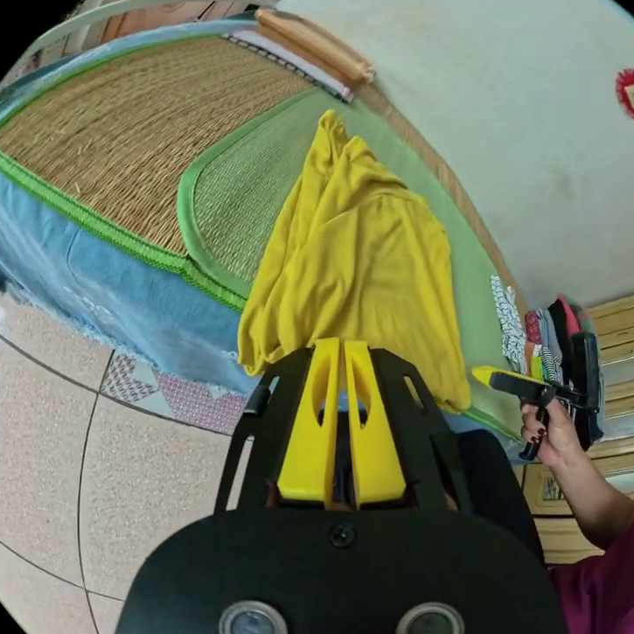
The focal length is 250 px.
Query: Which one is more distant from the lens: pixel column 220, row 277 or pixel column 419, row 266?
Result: pixel column 419, row 266
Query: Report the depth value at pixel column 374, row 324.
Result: 28.9 centimeters
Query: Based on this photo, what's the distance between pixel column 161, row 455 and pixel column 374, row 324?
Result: 73.4 centimeters
